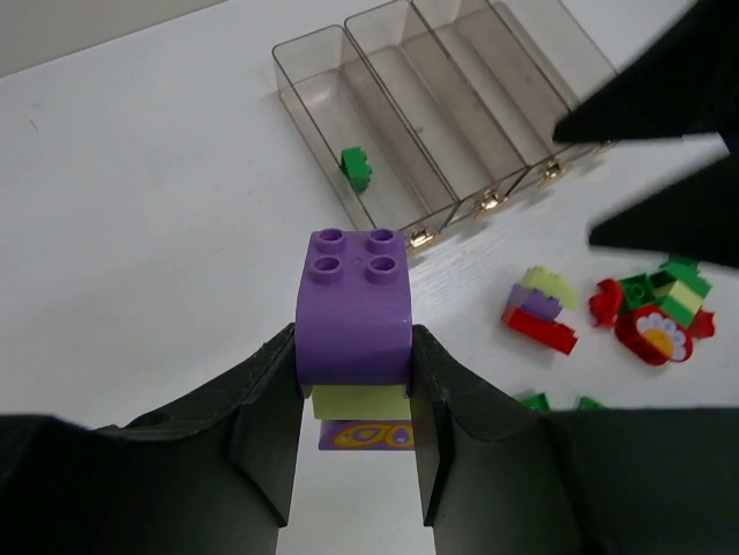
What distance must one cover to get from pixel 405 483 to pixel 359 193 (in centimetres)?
28.0

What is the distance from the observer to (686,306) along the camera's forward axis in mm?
439

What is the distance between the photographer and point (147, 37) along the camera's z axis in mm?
485

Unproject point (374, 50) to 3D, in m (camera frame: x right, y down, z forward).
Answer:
(0.002, -0.266, 0.513)

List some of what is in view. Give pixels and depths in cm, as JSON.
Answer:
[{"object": "containers", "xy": [325, 94], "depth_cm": 49.2}]

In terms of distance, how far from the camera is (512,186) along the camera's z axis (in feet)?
1.46

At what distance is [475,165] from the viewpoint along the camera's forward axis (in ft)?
1.59

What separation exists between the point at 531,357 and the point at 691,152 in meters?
0.33

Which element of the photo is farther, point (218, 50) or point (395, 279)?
point (218, 50)

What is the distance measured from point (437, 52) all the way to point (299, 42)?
0.14m

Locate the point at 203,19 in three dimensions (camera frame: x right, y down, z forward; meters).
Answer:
(-0.189, -0.296, 0.500)

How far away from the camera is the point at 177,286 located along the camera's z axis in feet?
1.37

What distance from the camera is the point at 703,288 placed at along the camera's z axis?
17.60 inches

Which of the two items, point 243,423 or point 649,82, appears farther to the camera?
point 649,82

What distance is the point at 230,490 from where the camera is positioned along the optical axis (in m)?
0.07

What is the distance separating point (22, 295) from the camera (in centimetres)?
39.9

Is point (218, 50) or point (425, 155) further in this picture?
point (218, 50)

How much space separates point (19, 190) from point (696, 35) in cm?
52.8
